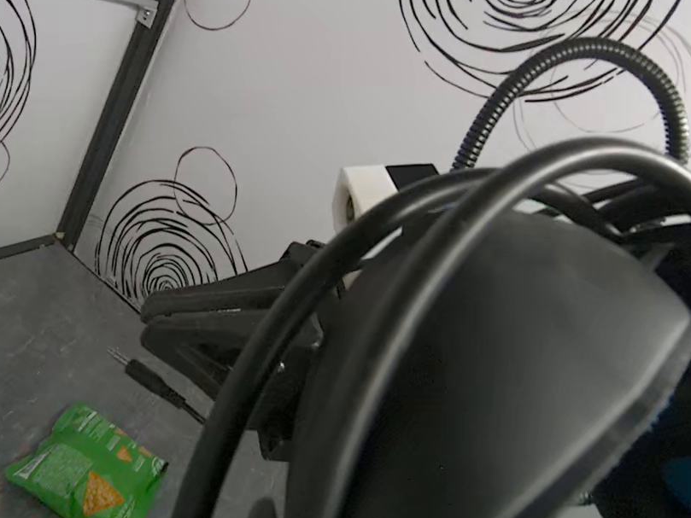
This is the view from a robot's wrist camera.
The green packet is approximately 13.0 centimetres in width.
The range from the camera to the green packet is 59.9 centimetres.
